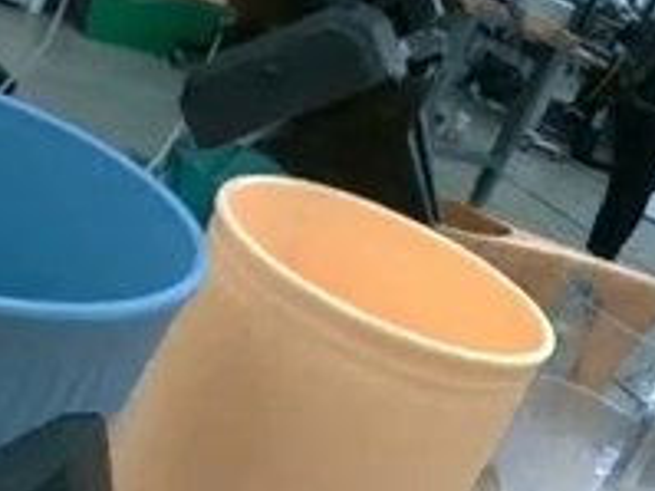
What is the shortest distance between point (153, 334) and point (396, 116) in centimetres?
20.8

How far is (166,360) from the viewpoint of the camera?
0.787 feet

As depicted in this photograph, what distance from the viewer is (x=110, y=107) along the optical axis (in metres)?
3.859

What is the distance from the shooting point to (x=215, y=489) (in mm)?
232

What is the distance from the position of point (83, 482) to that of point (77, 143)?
0.322ft

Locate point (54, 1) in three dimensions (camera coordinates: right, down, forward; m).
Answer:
(-1.158, -1.032, 4.563)

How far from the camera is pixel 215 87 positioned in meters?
0.276

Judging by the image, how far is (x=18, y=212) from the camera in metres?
0.186

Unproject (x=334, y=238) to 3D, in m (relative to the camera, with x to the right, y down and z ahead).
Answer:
(0.002, -0.002, 0.280)

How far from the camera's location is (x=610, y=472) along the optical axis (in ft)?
1.025

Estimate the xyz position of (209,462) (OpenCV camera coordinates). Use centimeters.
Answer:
(-2.6, 4.7, 23.1)

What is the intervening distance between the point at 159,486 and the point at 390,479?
54mm

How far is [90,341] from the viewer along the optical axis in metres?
0.128

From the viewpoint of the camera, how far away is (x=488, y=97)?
487.7cm

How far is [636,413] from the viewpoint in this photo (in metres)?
0.297

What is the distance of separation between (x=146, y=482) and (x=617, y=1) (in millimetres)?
4638
